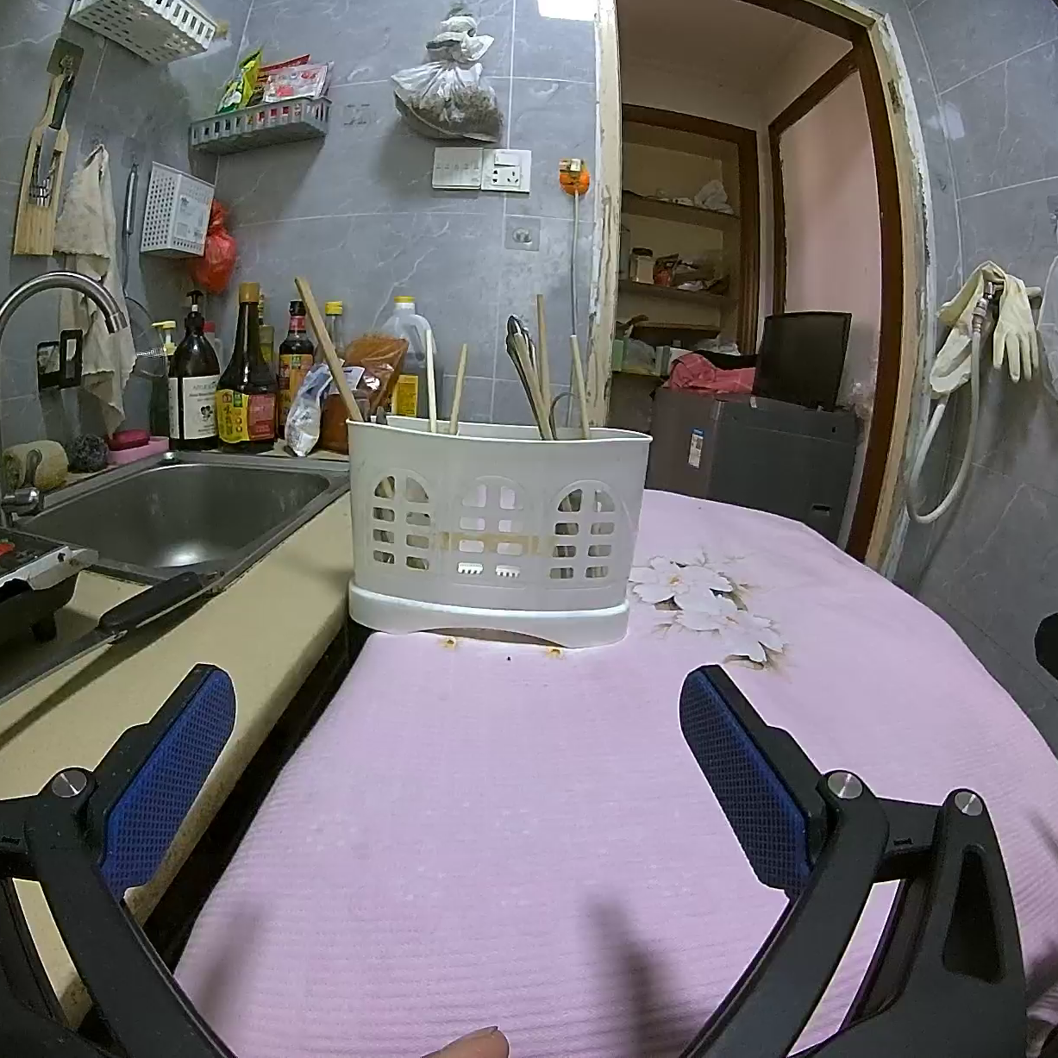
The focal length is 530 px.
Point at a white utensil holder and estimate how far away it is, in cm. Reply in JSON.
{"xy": [497, 531], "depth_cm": 30.0}
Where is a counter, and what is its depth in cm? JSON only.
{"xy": [243, 627], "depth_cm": 30.0}
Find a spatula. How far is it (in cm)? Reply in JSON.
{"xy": [138, 615], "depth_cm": 25.7}
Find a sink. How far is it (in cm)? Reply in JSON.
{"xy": [183, 510], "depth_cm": 71.0}
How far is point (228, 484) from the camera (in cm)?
71.2
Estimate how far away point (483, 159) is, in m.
0.764
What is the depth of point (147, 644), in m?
0.266
